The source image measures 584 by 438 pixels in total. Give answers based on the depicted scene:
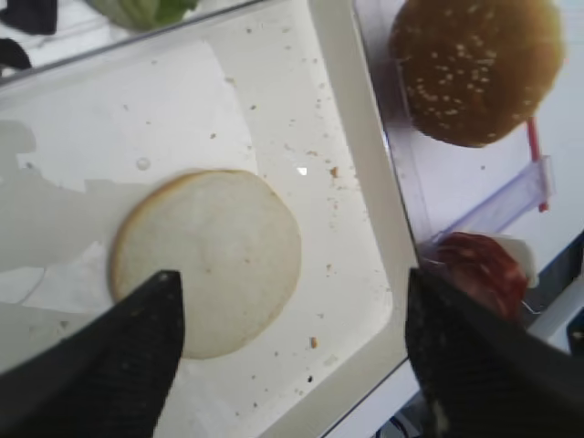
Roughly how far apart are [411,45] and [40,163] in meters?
0.183

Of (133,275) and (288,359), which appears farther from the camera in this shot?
(288,359)

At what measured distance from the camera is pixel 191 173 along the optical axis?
0.221 metres

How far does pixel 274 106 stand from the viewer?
0.241 m

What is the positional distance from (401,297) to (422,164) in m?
0.217

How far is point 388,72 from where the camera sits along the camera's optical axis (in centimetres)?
25.9

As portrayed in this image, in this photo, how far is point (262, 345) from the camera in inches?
10.10

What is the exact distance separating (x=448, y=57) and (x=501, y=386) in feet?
0.618

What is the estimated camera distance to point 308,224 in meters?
0.264

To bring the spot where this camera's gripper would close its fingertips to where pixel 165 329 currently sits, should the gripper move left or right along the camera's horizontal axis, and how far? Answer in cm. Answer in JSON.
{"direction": "left", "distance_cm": 2.8}

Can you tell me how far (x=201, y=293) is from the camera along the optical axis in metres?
0.230

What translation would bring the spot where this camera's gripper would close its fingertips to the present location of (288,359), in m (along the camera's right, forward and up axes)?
(-0.004, 0.146, -0.068)

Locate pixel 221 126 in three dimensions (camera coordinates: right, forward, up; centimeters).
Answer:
(-3.6, 22.6, 3.6)

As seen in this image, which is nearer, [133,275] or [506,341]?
[506,341]

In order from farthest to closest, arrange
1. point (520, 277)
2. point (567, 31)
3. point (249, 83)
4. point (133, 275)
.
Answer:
point (567, 31), point (520, 277), point (249, 83), point (133, 275)

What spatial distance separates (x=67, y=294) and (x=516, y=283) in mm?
246

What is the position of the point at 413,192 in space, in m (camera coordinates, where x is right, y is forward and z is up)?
(0.081, 0.301, 0.004)

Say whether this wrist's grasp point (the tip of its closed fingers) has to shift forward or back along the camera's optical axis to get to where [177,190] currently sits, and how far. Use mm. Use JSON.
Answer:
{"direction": "forward", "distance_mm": 90}

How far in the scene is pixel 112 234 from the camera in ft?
0.669

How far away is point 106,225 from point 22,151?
1.76 inches

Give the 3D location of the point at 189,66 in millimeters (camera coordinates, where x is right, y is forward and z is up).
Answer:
(-49, 213, 63)

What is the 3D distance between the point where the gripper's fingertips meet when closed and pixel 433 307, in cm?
3.9

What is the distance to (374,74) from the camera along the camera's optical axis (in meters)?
0.258

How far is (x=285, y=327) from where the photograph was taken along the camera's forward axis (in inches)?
10.37

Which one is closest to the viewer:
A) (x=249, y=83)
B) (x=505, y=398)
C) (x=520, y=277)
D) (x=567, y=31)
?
(x=505, y=398)

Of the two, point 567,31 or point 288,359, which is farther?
point 567,31

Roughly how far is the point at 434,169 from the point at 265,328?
163mm
